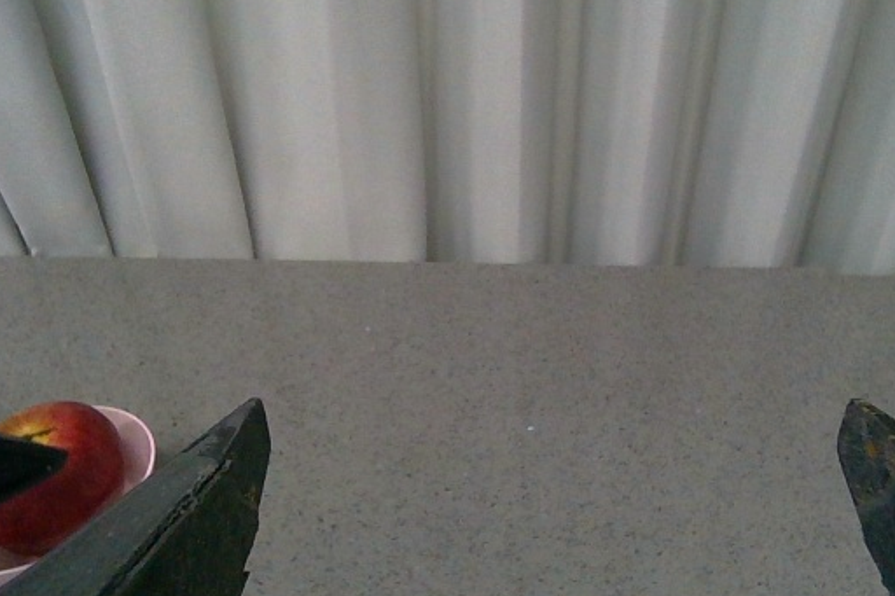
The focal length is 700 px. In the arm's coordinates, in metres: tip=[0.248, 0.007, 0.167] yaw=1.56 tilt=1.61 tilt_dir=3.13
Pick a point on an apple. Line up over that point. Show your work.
Apple: pixel (55, 472)
Spot straight below the gripper: below the image
Offset right in the image: about -0.236 m
Offset up in the image: about 0.187 m
Image right, in the arm's axes = (cos(yaw), sin(yaw)) = (cos(1.56), sin(1.56)) = (0.011, 1.000)
Image up, in the arm's axes = (-sin(yaw), cos(yaw)) = (-1.000, 0.011)
Move = offset right * image right + offset up * image up = -0.236 * (0.011, 1.000) + 0.187 * (-1.000, 0.011) = (-0.190, -0.234) m
Target = tip + move = (0.248, 0.007) + (-0.190, -0.234) = (0.058, -0.227) m
Distance to move = sqrt((-0.190)^2 + (-0.234)^2) = 0.301 m
Lined up before the move (within 0.02 m)? 0.301 >= 0.02, so no
